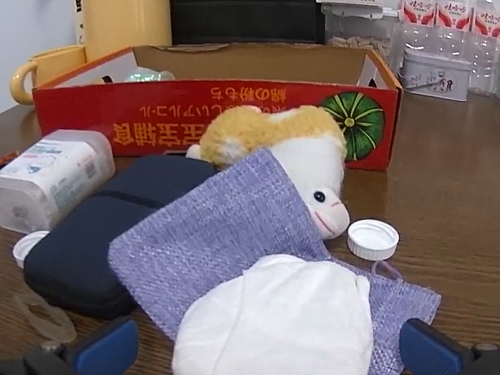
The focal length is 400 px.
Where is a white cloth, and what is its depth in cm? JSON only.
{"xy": [273, 352], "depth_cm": 15.2}
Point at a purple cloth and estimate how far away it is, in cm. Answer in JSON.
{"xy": [246, 213], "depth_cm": 20.0}
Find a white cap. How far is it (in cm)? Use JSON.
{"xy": [372, 240], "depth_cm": 22.7}
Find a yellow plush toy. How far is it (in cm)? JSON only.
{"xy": [302, 137], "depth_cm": 24.7}
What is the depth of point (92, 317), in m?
0.18
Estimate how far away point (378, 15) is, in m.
0.51
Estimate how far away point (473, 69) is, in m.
0.59
